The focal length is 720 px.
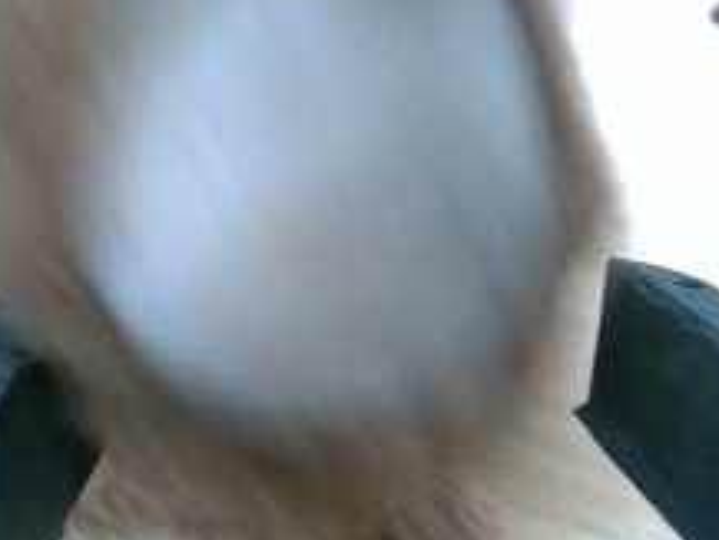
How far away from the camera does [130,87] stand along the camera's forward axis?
0.236 feet

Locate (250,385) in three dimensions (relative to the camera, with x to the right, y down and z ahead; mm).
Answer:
(-12, 12, 77)

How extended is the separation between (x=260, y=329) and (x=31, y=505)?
32 millimetres

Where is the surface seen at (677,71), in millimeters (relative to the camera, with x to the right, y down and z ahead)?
(144, -91, 344)

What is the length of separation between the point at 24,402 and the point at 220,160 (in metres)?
0.033

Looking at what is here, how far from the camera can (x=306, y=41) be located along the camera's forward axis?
0.235 ft

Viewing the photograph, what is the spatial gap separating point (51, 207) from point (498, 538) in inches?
6.28

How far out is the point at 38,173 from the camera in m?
0.074

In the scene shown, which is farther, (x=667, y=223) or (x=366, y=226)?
(x=667, y=223)

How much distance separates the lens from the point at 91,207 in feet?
0.242

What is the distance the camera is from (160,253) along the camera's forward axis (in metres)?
0.074

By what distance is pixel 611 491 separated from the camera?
19.6 cm

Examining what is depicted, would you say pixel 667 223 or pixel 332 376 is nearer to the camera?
pixel 332 376

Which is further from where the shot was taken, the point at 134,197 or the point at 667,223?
the point at 667,223

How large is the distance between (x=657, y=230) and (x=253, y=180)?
0.743ft

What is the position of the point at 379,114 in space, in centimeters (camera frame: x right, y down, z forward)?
(0.2, -1.6, 7.3)

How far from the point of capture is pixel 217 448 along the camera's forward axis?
7.9cm

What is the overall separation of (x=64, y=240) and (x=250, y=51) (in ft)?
0.092

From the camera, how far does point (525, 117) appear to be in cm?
7.9

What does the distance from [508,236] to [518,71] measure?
18 millimetres

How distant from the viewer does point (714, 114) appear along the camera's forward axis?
31.0 centimetres
